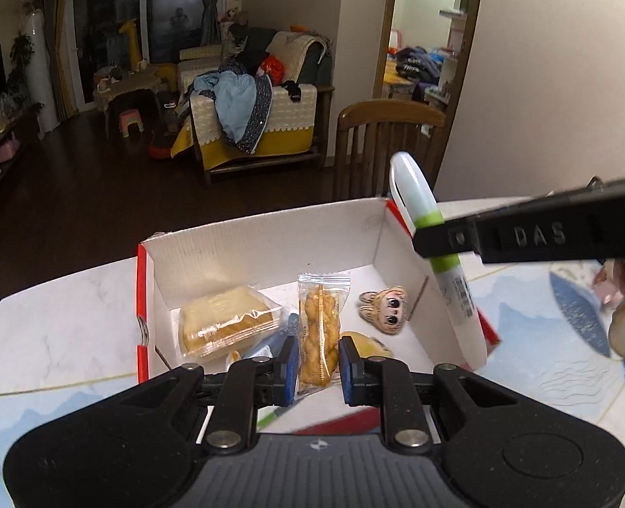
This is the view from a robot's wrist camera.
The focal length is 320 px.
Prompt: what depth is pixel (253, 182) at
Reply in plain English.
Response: Approximately 185.9 cm.

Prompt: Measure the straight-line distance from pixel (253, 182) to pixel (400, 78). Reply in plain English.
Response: Somewhere around 219.3 cm.

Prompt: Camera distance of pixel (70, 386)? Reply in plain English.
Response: Depth: 26.0 cm.

